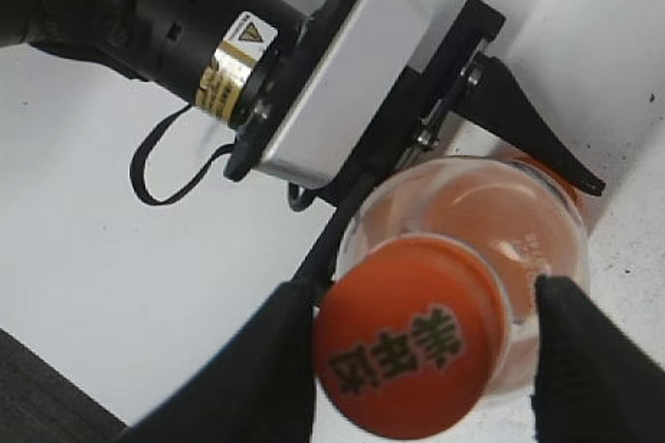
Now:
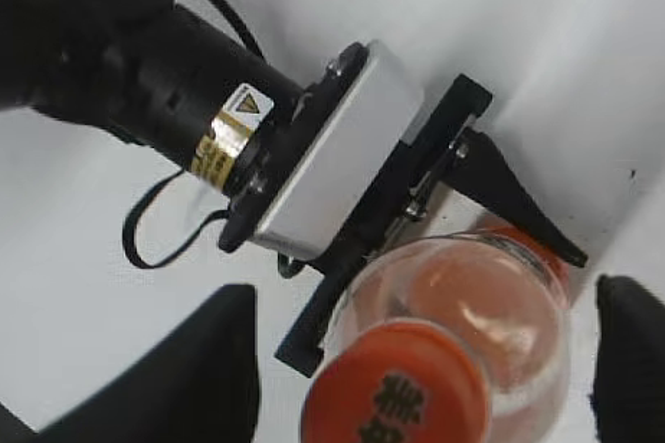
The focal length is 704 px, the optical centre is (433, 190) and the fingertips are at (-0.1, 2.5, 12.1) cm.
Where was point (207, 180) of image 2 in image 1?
[213, 113]
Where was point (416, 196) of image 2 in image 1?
[428, 125]
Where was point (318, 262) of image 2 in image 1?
[328, 191]
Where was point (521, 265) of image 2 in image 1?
[540, 187]
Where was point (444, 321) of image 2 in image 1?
[460, 238]
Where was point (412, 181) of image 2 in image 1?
[423, 111]
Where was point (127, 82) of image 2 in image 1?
[125, 15]
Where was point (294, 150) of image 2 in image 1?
[299, 74]
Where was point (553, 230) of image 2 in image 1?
[570, 159]
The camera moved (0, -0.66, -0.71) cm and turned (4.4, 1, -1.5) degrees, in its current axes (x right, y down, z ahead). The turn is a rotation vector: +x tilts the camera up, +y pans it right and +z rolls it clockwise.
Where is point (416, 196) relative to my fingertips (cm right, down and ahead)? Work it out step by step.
In image 1: (428, 125)
Lens distortion: small
Corrected for the turn = (428, 125) rotated by (-4.4, -1, 1.5) degrees = (417, 179)
Parallax in y = 179 - 196 = -17 px
Pixels from centre = 179 - 190 = -11 px
Depth = (focal length * move down - pixels from centre * move ahead) / parallax = (704 * (-0.66) - (-11) * (-0.71)) / (-17) = (-464.64 - 7.81) / (-17) = -472.45 / (-17) = 27.8 cm
Right of the camera = (x - centre x) * depth / focal length = (416 - 433) * 27.8 / 704 = -0.7 cm
Down from the camera = (y - centre y) * depth / focal length = (196 - 190) * 27.8 / 704 = 0.2 cm
From the fingertips = (right, down, depth) - fingertips = (-0.7, 0.2, 27.8) - (-0.1, 2.5, 12.1) = (-0.6, -2.3, 15.7) cm
Would closing now pinch that exact spot? no
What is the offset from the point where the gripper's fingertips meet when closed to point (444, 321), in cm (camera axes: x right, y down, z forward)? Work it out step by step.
In image 1: (460, 238)
Lens distortion: small
Corrected for the turn = (460, 238) rotated by (-4.4, -1, 1.5) degrees = (446, 293)
Parallax in y = 293 - 321 = -28 px
Pixels from centre = 293 - 190 = 103 px
Depth = (focal length * move down - pixels from centre * move ahead) / parallax = (704 * (-0.66) - 103 * (-0.71)) / (-28) = (-464.64 - (-73.13)) / (-28) = -391.51 / (-28) = 14.0 cm
Right of the camera = (x - centre x) * depth / focal length = (444 - 433) * 14.0 / 704 = 0.2 cm
Down from the camera = (y - centre y) * depth / focal length = (321 - 190) * 14.0 / 704 = 2.6 cm
From the fingertips = (right, down, depth) - fingertips = (0.2, 2.6, 14.0) - (-0.1, 2.5, 12.1) = (0.3, 0.1, 1.9) cm
Would closing now pinch that exact spot? no
